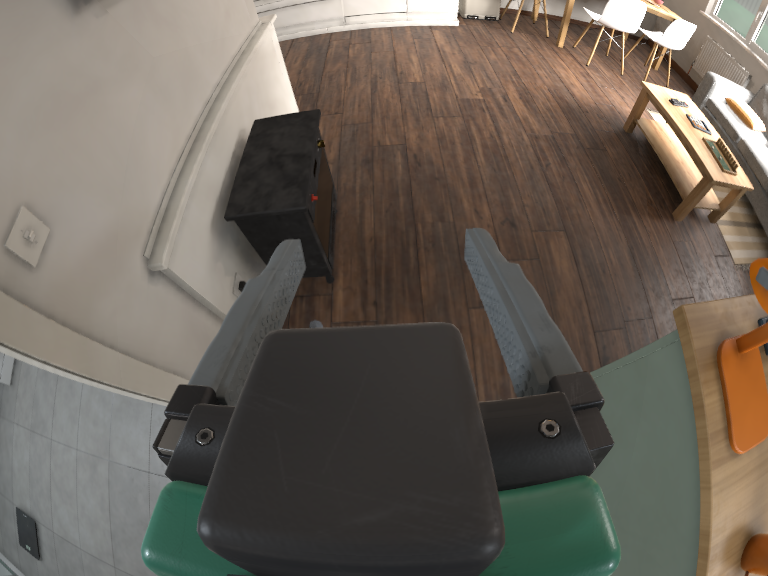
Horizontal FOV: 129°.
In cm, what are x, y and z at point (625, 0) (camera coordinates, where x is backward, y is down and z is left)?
(-154.1, -231.9, -194.8)

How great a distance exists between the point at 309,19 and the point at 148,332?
10.590 feet

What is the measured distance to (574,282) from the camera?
1.42 meters

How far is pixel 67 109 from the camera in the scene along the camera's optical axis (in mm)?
400

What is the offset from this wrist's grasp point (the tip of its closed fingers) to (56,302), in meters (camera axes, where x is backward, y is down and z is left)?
(-0.256, 0.047, 0.604)

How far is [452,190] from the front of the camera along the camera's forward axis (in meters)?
1.68

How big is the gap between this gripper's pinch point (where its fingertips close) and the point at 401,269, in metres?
1.34

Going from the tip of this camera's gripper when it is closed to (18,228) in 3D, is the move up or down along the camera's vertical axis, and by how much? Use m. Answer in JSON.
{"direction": "up", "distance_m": 0.079}

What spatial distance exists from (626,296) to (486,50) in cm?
233.5

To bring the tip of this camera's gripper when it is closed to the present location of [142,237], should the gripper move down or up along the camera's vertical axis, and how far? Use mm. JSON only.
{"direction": "up", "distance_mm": 106}

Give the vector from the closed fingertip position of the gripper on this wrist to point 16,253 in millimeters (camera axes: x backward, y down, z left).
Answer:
(-156, -37, 605)

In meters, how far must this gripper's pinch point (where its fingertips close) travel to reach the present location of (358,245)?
1.42

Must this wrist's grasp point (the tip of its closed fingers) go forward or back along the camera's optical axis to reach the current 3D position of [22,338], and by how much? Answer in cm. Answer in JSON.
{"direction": "forward", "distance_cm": 15.9}

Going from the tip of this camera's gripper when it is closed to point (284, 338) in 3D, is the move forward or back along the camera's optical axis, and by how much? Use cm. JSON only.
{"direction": "back", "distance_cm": 11.8}

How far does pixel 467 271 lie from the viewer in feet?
4.85

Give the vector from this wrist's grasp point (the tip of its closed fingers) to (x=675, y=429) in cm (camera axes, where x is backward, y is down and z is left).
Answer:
(-26.9, 28.6, -54.9)

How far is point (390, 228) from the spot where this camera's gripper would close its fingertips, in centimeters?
145.6

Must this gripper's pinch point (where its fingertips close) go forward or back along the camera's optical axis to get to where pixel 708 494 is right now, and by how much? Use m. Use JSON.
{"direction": "forward", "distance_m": 0.127}

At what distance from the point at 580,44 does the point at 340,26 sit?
247.9 centimetres

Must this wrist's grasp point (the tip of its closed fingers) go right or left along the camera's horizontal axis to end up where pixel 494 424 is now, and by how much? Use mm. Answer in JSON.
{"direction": "right", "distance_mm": 21}
